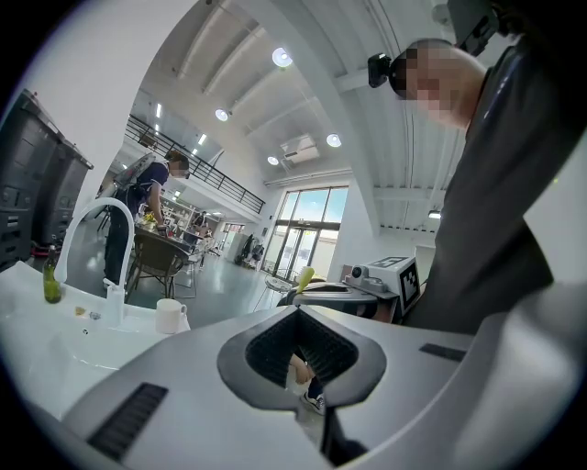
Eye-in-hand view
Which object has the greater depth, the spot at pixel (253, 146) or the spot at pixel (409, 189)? spot at pixel (253, 146)
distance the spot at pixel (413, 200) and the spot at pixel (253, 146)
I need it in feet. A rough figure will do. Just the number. 20
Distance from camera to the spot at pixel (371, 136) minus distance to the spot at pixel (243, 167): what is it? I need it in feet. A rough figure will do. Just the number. -14
